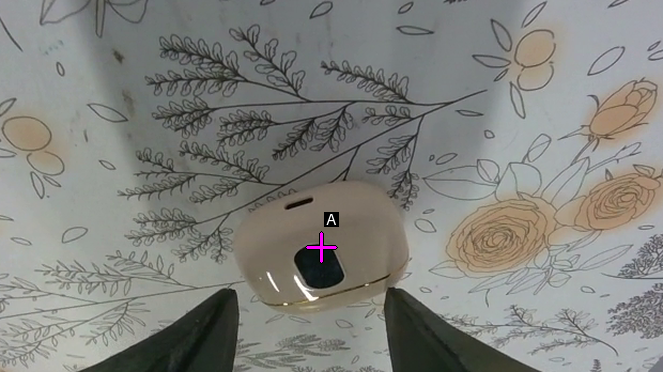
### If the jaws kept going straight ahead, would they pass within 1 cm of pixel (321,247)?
No.

